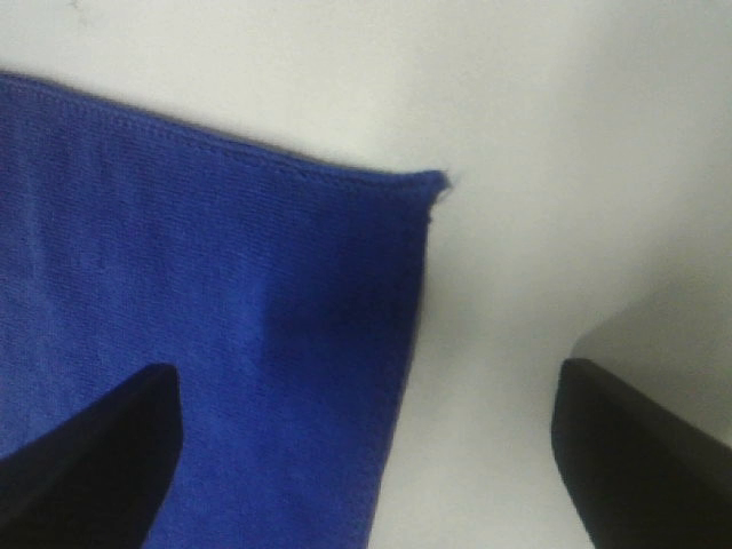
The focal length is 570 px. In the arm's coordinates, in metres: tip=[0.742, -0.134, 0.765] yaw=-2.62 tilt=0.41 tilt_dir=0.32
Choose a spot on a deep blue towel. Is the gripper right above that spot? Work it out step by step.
Deep blue towel: at (257, 269)
Where the gripper would land: (391, 371)
Offset right in the picture ≈ -0.034 m
Offset up in the picture ≈ 0.021 m
Picture right, in the arm's axes = (cos(yaw), sin(yaw)) = (cos(-2.62), sin(-2.62)) = (-0.867, -0.498)
Picture up, in the arm's axes = (-sin(yaw), cos(yaw)) = (0.498, -0.867)
Move = offset right * picture right + offset up * picture up = -0.034 * (-0.867, -0.498) + 0.021 * (0.498, -0.867) = (0.040, -0.001) m
Target = tip + move = (0.742, -0.134) + (0.040, -0.001) = (0.782, -0.135) m
Length of the move = sqrt(0.040^2 + (-0.001)^2) = 0.040 m
Lined up (within 0.02 m)? 0.040 >= 0.02, so no
